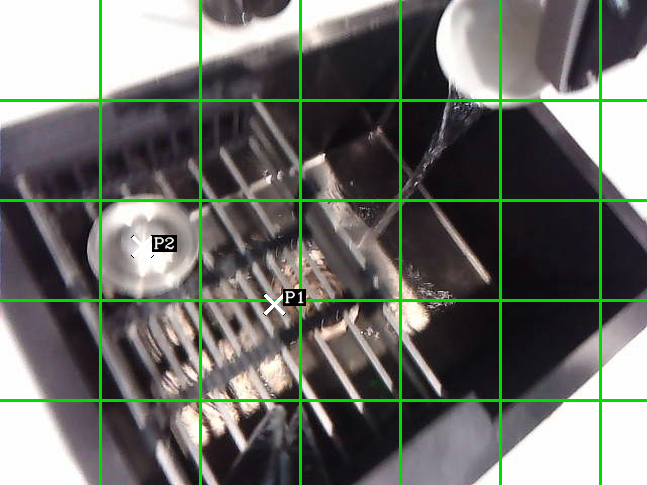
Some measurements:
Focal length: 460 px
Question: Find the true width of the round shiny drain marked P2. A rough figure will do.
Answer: 0.09 metres

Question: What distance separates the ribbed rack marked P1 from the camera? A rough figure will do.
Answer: 0.40 metres

